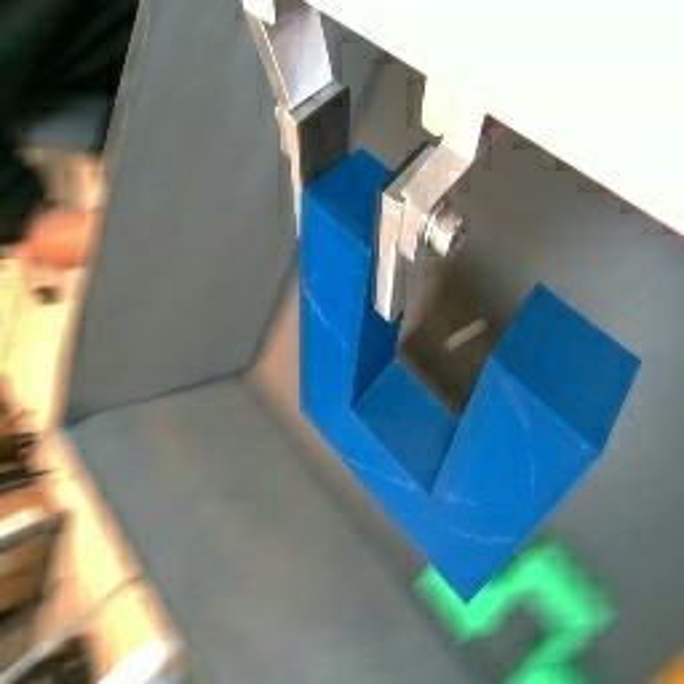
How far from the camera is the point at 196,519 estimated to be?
1.570 feet

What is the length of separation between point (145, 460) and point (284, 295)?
0.226 meters

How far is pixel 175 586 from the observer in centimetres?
45.1

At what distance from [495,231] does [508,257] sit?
23mm

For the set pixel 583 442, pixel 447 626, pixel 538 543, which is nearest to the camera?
pixel 583 442

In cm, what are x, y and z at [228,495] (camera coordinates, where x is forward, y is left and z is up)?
(48.9, 12.5, -13.6)

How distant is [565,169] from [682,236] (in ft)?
0.312

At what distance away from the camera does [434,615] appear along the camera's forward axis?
44.7 cm

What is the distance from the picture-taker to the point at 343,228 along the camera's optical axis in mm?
133

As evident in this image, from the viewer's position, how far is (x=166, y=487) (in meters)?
0.492

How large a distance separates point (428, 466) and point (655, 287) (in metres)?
0.286

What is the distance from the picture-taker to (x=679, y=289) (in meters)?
0.327

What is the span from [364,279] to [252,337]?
406 mm

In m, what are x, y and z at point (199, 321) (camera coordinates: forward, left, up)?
(0.491, 0.160, 0.017)

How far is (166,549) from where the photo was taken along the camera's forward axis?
46.6 centimetres

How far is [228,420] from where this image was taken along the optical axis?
1.727 ft

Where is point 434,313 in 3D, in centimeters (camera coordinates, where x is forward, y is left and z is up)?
(41.7, -10.0, 2.1)

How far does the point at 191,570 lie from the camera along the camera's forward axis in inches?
18.02

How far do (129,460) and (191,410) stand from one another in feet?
0.273

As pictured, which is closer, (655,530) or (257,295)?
(655,530)

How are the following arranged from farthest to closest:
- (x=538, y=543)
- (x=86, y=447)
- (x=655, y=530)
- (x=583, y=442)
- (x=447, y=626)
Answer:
(x=86, y=447) > (x=447, y=626) > (x=538, y=543) > (x=655, y=530) > (x=583, y=442)

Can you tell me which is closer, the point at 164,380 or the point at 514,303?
the point at 514,303

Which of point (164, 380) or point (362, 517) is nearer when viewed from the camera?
point (362, 517)
